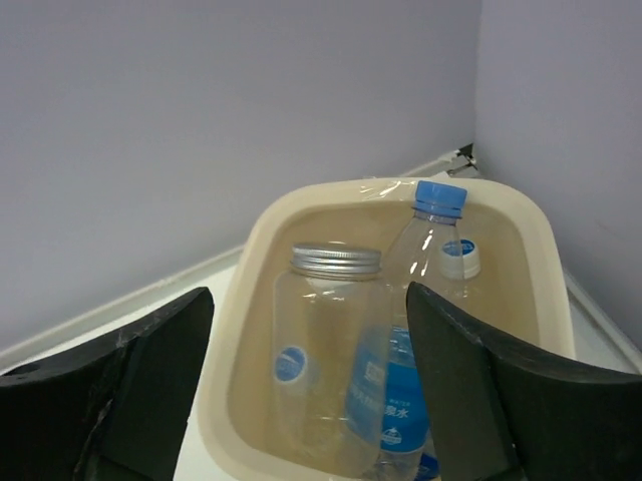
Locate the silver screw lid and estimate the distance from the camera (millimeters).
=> column 336, row 262, 286 millimetres
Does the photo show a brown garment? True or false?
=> False
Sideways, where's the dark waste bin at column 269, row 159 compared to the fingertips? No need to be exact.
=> Not in the image
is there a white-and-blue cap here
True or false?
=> True
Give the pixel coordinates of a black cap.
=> No black cap visible
